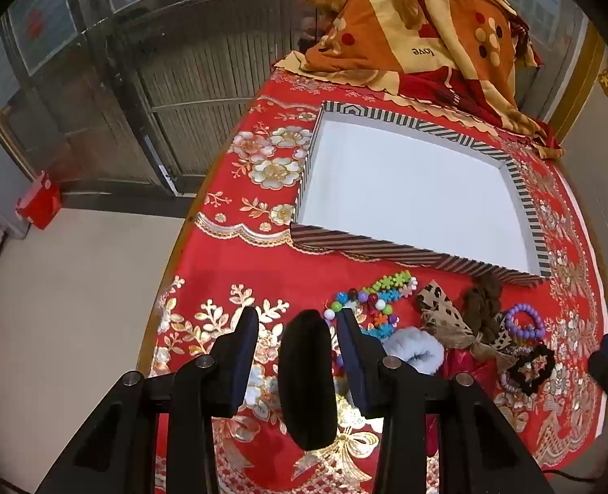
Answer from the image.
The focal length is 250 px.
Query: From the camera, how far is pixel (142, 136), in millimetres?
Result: 907mm
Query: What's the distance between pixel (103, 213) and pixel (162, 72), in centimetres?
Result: 111.4cm
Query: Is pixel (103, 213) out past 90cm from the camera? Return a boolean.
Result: true
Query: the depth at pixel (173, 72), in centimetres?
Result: 67.5cm
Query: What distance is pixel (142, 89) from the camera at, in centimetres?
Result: 72.3cm
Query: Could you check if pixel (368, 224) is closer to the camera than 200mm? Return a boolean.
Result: false
